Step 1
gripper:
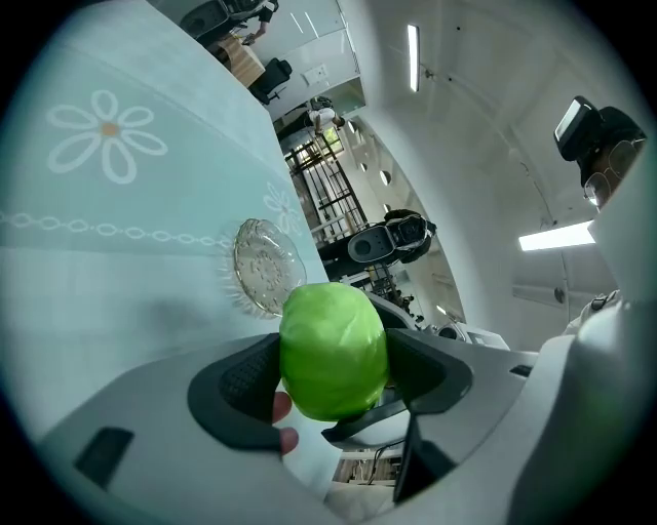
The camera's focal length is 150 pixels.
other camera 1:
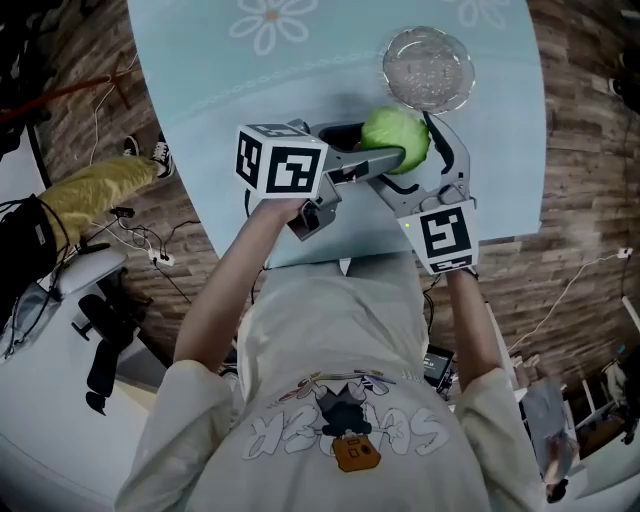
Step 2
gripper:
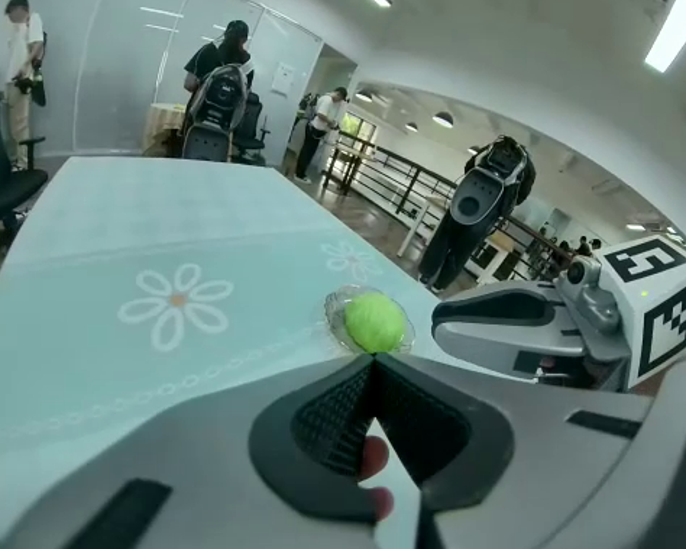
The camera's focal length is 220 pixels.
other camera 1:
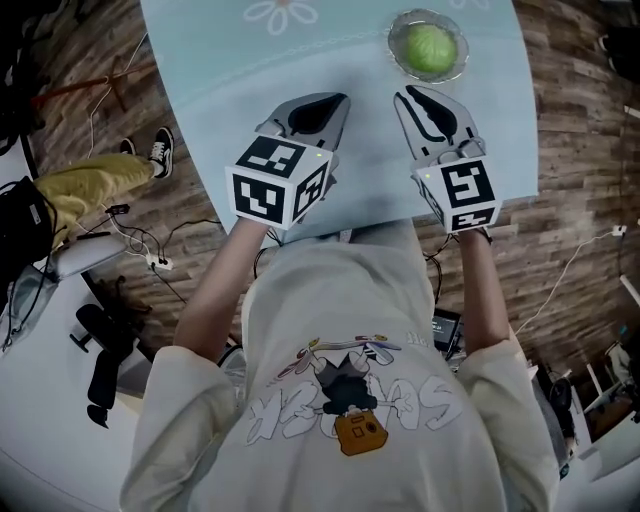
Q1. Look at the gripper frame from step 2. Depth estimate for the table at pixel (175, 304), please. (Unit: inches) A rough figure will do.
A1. ~11 inches.

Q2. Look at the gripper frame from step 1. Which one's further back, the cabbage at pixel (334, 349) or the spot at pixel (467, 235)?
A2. The spot at pixel (467, 235).

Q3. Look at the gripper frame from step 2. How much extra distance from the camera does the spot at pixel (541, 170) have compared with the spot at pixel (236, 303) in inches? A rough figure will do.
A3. ~88 inches.

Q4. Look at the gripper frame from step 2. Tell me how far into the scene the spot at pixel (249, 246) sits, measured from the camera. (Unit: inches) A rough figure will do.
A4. ~17 inches.

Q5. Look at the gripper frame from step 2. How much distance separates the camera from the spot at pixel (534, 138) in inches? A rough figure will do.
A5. ~90 inches.

